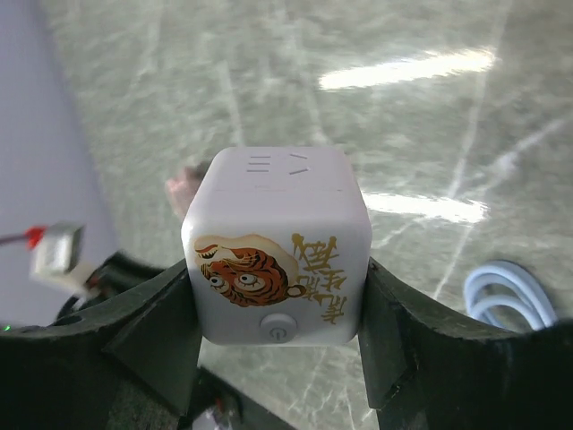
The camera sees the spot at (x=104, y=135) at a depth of 63.2 cm.
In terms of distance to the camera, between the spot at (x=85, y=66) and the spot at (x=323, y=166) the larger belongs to the spot at (x=85, y=66).
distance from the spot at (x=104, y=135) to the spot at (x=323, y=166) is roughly 63.0 cm
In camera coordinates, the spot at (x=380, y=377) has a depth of 3.0 cm.
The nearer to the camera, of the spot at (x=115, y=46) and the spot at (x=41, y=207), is the spot at (x=115, y=46).
